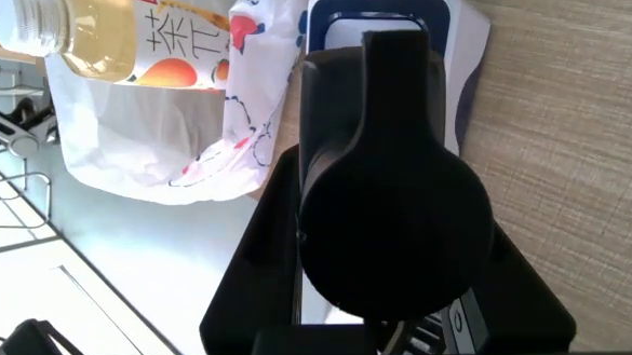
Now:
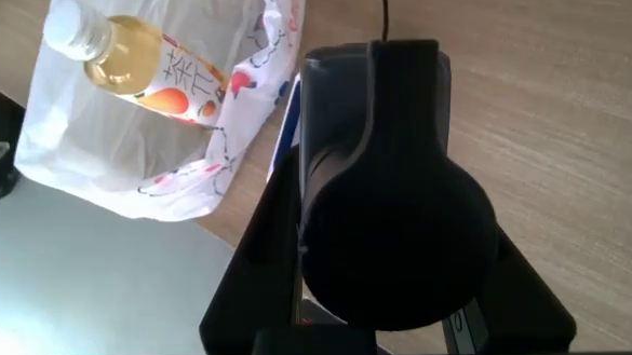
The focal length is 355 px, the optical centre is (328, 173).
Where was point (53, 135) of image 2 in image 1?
[89, 133]
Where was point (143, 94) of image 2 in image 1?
[134, 76]
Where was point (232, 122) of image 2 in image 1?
[248, 84]
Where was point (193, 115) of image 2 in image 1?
[209, 83]
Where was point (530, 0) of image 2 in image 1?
out of view
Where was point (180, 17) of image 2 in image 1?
out of view
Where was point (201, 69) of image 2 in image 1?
[198, 23]
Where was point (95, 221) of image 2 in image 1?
hidden
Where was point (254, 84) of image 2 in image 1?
[261, 27]
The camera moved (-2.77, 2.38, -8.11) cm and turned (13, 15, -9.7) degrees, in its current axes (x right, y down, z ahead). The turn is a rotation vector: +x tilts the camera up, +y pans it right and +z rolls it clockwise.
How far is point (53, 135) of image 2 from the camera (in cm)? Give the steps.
Match in image 1: (89, 133)
Lens distortion: small
Without the rotation = (89, 133) rotated by (-13, -15, 9.7) degrees = (-67, 156)
Disparity in x = -67 - 53 = -120 px
Pixels from centre = -67 - 328 = -395 px
Depth = (focal length × move right - pixels from centre × move ahead) / disparity = (355 × (-2.77) - (-395) × (-8.11)) / (-120) = (-983.35 - 3203.45) / (-120) = -4186.8 / (-120) = 34.9 cm
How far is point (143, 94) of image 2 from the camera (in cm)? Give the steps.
Match in image 1: (134, 76)
Lens distortion: small
Without the rotation = (134, 76) rotated by (-13, -15, 9.7) degrees = (22, 105)
Disparity in x = 22 - 143 = -121 px
Pixels from centre = 22 - 328 = -306 px
Depth = (focal length × move right - pixels from centre × move ahead) / disparity = (355 × (-2.77) - (-306) × (-8.11)) / (-121) = (-983.35 - 2481.66) / (-121) = -3465.01 / (-121) = 28.6 cm
